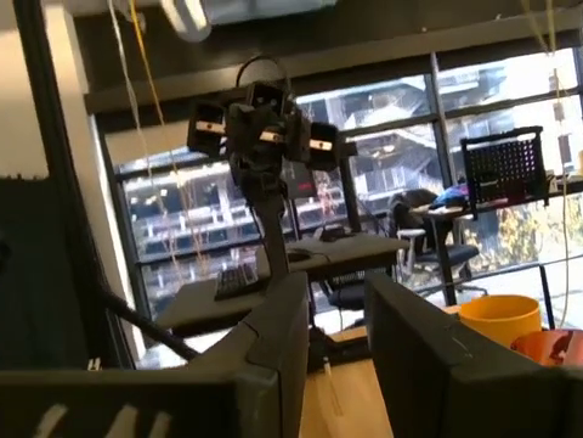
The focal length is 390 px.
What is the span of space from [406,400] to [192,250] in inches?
162.40

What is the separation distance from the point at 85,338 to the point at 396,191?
3752 millimetres

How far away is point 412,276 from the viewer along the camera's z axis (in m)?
3.55

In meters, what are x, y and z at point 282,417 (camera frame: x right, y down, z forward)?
(-0.001, 0.031, 0.061)

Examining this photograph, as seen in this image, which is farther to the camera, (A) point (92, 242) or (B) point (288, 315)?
(A) point (92, 242)

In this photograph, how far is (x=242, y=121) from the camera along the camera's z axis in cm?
45.8

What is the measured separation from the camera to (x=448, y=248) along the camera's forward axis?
3530 mm

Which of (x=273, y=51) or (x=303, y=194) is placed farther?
(x=273, y=51)

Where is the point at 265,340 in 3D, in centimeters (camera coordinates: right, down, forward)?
(-0.4, 2.0, 6.7)

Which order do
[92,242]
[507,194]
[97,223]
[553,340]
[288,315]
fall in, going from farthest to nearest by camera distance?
[97,223] > [507,194] > [92,242] > [553,340] > [288,315]

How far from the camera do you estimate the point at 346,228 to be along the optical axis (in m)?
1.68

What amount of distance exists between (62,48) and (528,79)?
4737 millimetres

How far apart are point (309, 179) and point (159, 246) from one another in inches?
123.00

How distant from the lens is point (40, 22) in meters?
0.73

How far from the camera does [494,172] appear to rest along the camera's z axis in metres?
2.42

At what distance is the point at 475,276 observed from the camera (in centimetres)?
395.7

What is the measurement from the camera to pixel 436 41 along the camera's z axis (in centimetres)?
399.7
